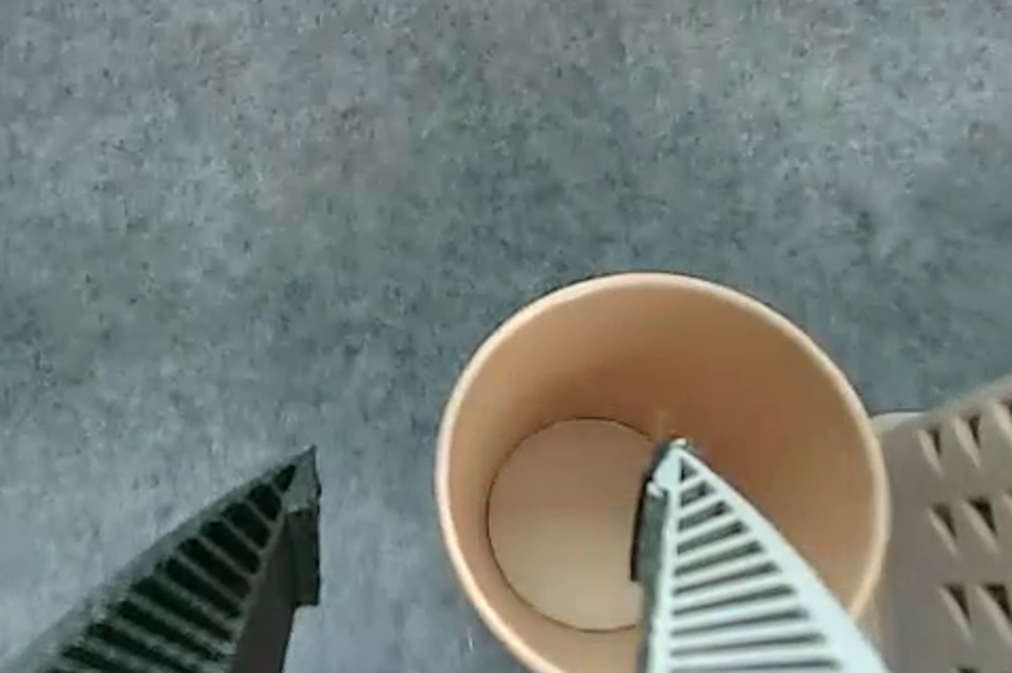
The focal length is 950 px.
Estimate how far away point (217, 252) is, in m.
0.272
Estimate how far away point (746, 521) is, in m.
0.110
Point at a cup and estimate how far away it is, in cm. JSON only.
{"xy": [623, 362], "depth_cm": 20.6}
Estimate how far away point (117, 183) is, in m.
0.281
